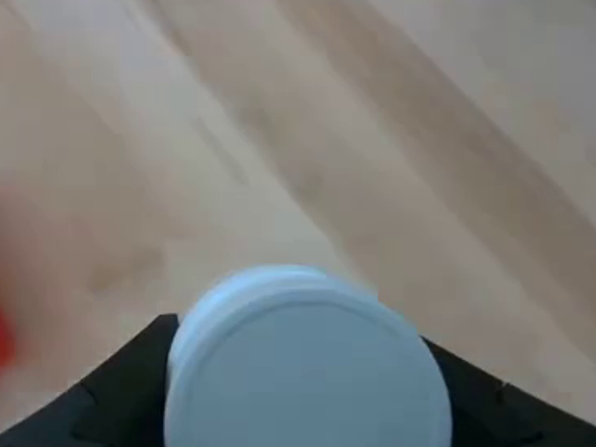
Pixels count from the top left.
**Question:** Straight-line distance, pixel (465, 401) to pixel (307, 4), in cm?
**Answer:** Approximately 20.9 centimeters.

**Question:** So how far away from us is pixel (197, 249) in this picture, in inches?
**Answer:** Pixel (197, 249) sits about 8.7 inches away.

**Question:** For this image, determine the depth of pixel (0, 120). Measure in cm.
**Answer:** 22.9 centimeters or so.

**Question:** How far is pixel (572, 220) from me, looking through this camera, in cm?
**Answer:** Maybe 22.7 centimeters.

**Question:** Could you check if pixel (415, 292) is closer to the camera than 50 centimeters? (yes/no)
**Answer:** Yes

